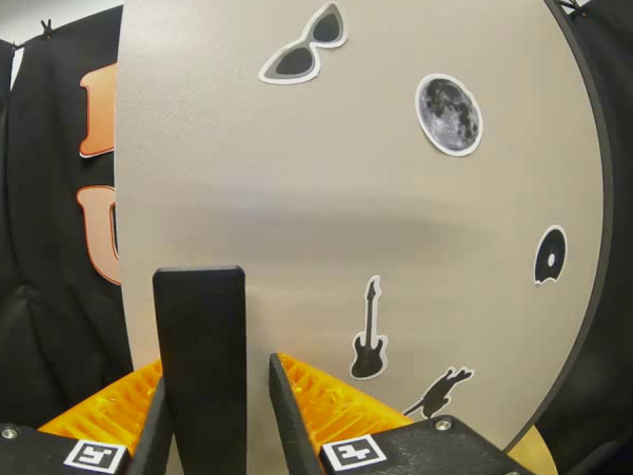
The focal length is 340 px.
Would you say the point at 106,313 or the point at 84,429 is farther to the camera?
the point at 106,313

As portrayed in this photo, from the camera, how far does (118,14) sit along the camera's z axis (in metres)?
0.629

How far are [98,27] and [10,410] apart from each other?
134.6cm

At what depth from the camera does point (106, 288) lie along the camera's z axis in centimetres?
73.6

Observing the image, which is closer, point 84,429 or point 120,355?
point 84,429

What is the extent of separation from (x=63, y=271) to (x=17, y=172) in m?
0.376

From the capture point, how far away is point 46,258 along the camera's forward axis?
28.64 inches

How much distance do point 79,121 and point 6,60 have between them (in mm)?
503

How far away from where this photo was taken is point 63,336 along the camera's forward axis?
0.752 metres

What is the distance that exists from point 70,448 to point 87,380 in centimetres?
102.4

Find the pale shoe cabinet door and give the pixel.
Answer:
(317, 180)

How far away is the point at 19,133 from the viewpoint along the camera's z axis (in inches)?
26.82

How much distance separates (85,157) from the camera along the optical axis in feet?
2.248

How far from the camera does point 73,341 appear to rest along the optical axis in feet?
2.476

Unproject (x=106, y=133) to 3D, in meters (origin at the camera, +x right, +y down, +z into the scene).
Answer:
(-0.486, -0.287, 0.674)

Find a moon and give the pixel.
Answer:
(449,115)

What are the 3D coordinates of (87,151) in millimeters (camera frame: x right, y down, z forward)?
(-548, -243, 683)

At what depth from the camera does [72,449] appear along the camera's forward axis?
0.177 feet

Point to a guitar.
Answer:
(369,333)

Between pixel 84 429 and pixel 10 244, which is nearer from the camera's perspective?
pixel 84 429
